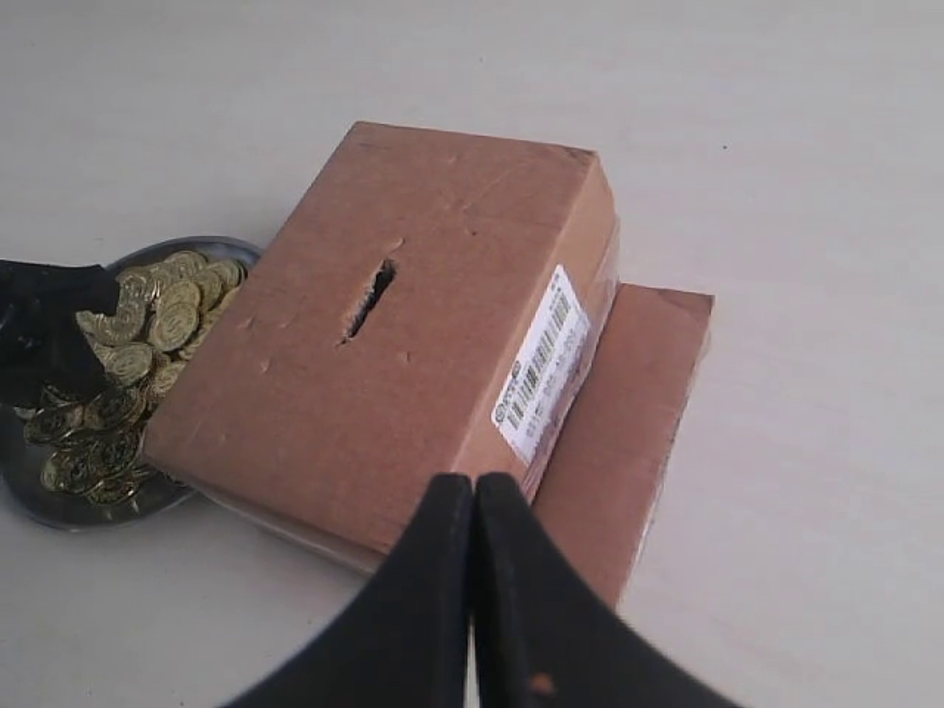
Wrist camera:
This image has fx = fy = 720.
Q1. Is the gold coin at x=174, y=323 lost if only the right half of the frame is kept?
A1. yes

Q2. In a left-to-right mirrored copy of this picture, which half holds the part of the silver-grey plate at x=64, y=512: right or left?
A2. right

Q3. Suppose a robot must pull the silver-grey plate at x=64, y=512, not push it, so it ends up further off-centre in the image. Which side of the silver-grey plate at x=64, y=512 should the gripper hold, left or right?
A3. left

